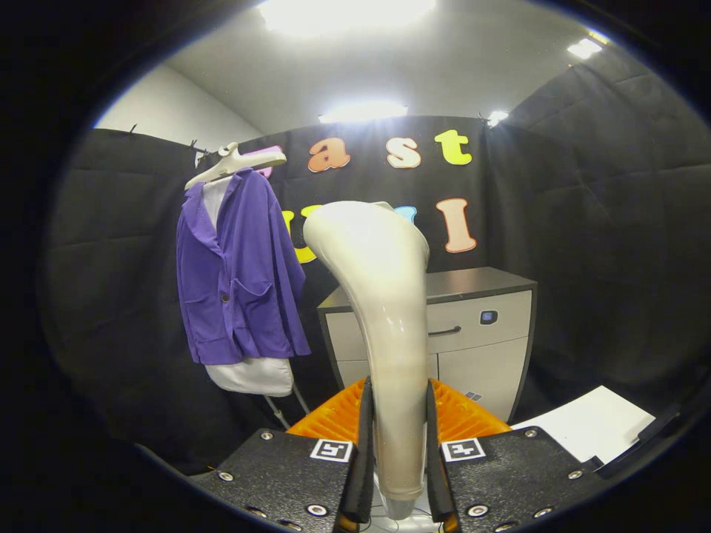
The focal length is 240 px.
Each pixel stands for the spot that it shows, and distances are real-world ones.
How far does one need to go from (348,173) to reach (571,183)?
96.8cm

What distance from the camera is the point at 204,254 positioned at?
22.97 inches

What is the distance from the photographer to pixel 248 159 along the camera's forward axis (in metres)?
0.608

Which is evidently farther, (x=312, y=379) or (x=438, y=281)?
(x=312, y=379)

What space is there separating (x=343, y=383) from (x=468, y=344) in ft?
1.084

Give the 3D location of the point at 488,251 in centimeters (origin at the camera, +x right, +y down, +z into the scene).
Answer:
(63.0, -9.0, 103.5)

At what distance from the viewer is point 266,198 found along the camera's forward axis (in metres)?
0.592

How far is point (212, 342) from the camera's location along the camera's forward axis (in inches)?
22.34

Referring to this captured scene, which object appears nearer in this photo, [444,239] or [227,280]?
[227,280]

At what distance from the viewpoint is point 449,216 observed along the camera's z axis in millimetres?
1052

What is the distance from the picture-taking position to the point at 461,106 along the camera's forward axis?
96.01 inches

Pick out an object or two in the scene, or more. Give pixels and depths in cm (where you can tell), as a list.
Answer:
- cabinet (480,326): 49.6 cm
- hanger (235,163)
- garment steamer (384,310)
- purple jacket (239,274): 55.9 cm

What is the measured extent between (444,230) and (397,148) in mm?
547

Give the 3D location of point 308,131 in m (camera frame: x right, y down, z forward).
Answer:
(-0.298, -0.850, 1.134)

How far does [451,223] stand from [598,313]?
78.2 cm

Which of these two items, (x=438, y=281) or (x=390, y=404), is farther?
(x=438, y=281)

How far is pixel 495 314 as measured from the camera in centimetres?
48.8

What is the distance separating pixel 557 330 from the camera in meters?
0.627
